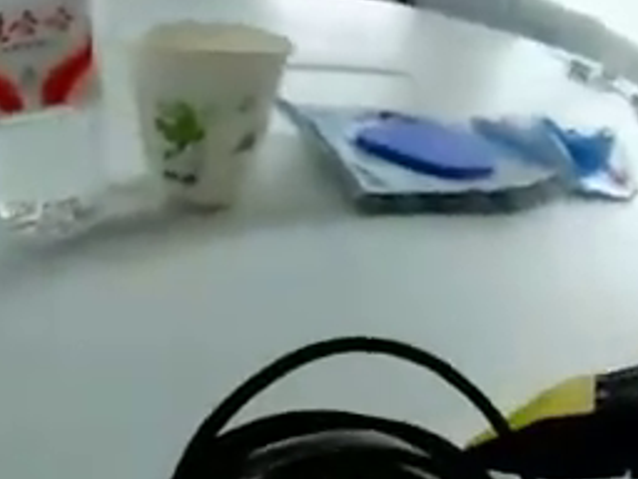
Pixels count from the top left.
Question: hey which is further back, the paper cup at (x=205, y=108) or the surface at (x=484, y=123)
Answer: surface at (x=484, y=123)

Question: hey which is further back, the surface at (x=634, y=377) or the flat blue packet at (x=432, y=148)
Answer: flat blue packet at (x=432, y=148)

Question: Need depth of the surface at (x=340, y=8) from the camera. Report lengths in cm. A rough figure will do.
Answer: 94

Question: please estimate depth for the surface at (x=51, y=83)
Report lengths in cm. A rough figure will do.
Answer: 18

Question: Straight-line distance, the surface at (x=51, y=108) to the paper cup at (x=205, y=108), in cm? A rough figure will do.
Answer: 7

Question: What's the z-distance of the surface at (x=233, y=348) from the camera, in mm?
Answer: 183

